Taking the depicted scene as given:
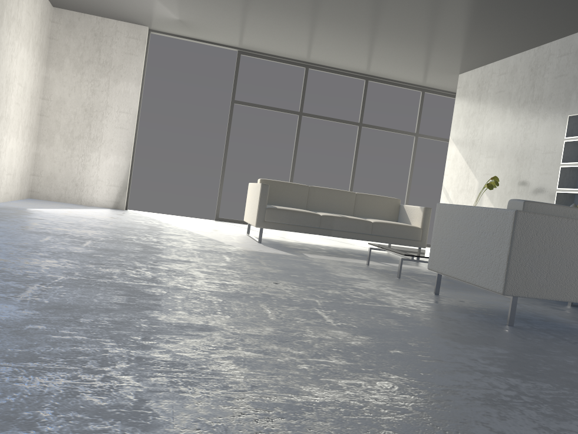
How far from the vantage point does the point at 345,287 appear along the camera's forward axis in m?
3.18

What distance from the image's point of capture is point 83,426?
1028 mm

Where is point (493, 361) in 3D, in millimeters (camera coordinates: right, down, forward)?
(758, 537, 1935)

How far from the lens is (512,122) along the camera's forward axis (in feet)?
19.5

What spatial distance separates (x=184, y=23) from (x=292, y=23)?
1.52 metres

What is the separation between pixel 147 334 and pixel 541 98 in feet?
17.2

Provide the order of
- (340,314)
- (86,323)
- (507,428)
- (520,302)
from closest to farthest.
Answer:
(507,428) < (86,323) < (340,314) < (520,302)

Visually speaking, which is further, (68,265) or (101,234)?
(101,234)

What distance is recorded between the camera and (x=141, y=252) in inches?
136

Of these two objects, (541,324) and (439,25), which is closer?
(541,324)

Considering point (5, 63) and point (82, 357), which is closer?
point (82, 357)

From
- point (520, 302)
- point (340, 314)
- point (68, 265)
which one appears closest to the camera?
point (340, 314)

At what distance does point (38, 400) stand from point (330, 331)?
3.82 feet

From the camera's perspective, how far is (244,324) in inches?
77.9

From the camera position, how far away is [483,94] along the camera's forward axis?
659 cm

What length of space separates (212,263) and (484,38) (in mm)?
4118

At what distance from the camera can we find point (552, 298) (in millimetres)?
2704

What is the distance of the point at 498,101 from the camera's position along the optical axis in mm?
6253

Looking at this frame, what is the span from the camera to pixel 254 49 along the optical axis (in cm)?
742

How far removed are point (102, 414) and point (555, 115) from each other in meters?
5.42

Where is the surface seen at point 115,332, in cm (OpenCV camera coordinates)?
(-55, 36, 165)

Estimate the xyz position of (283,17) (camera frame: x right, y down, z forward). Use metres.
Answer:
(-0.07, -2.26, 5.93)

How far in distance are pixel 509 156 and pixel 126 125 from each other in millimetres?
4885
